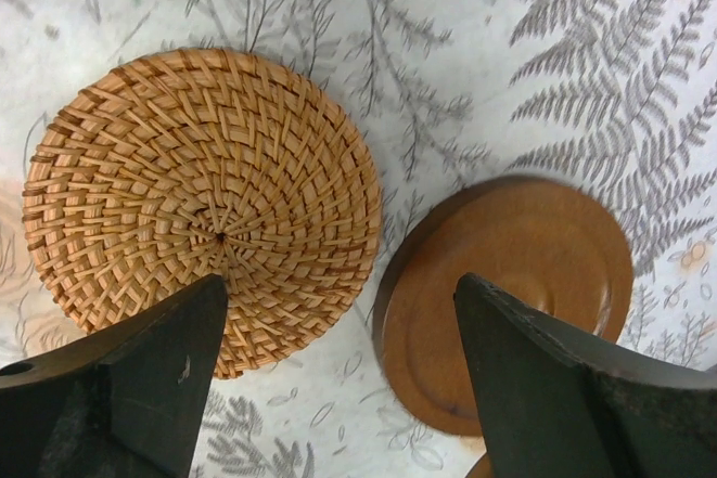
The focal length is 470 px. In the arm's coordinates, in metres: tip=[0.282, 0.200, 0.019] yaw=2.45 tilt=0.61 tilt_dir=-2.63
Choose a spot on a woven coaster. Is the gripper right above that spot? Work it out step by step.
Woven coaster: at (204, 205)
Where the gripper would land: (333, 273)
Error right in the image ≈ -0.039 m
Error up in the image ≈ 0.026 m
Image right, in the arm's axes = (cos(yaw), sin(yaw)) = (cos(2.45), sin(2.45)) = (-0.770, 0.638)
Image up, in the arm's axes = (-sin(yaw), cos(yaw)) = (-0.638, -0.770)
Move = error right × image right + error up × image up = -0.039 × (-0.770, 0.638) + 0.026 × (-0.638, -0.770) = (0.013, -0.045) m
Goal = tip + move = (0.282, 0.200) + (0.013, -0.045) = (0.295, 0.155) m
Distance to move = √(0.013² + (-0.045)²) = 0.047 m
Lined up (within 0.02 m)? 0.047 ≥ 0.02, so no
